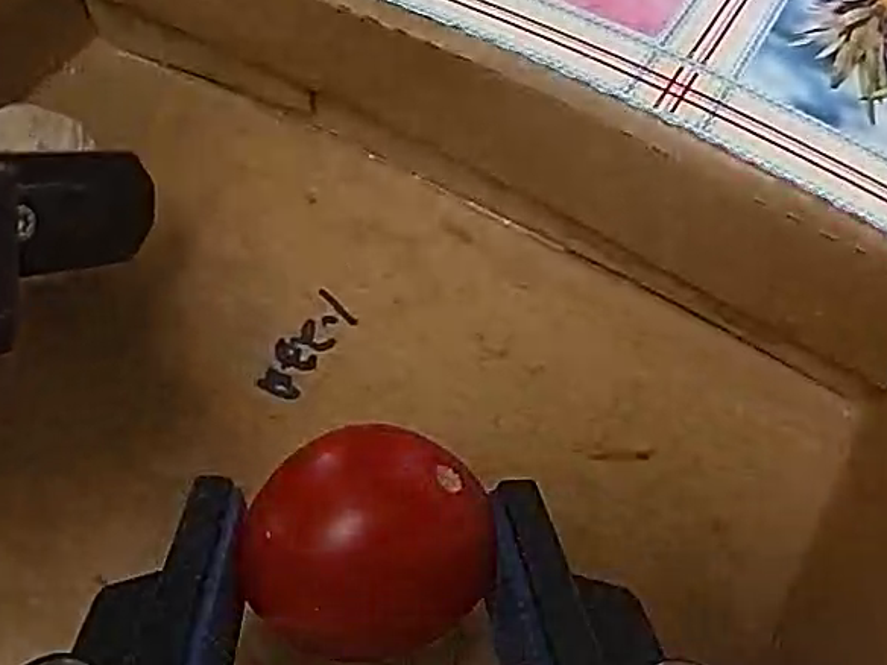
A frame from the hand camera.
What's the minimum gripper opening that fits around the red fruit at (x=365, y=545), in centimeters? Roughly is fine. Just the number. 3
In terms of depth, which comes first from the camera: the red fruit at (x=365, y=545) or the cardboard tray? red fruit
